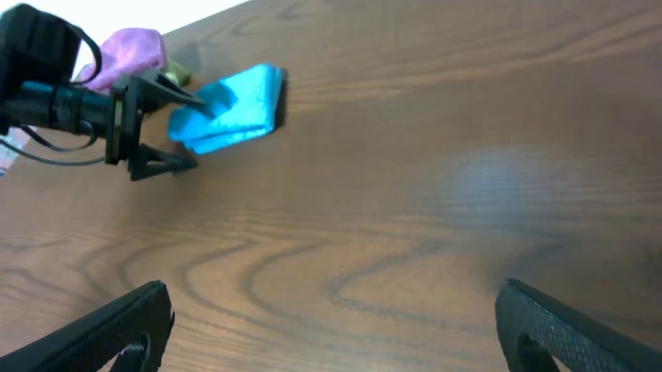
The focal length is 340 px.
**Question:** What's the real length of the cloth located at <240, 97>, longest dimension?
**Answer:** ~16.8 cm.

